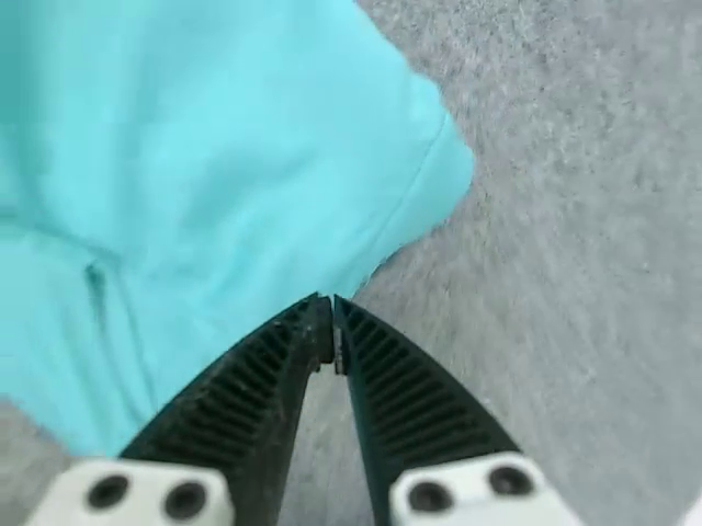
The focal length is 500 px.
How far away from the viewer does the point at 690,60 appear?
305 millimetres

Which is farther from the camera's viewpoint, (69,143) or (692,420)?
(692,420)

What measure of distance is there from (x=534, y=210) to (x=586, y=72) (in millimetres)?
78

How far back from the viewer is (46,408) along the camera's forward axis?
18.7 cm

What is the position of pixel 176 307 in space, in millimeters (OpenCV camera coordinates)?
(-66, 20, 195)

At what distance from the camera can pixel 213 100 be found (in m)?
0.186

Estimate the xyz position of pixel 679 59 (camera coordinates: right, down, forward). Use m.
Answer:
(0.202, -0.119, 0.300)

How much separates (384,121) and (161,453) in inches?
5.74

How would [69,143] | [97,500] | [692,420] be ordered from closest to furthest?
1. [97,500]
2. [69,143]
3. [692,420]

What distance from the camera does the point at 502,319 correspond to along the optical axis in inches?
10.98

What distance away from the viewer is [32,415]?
185 mm

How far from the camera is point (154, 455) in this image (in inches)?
3.30

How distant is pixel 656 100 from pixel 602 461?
0.803 feet

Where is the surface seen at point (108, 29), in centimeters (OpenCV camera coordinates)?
(-8.1, -7.8, 17.1)

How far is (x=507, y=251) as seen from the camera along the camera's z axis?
270mm

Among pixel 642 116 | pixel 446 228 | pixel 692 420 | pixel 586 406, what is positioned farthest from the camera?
pixel 692 420

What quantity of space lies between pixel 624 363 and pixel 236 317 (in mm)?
278

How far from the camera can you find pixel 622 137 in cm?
29.2

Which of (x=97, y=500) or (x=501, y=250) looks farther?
(x=501, y=250)

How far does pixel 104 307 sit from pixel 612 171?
278 millimetres

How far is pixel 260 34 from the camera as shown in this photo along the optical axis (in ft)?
0.606

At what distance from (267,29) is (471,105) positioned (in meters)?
0.106
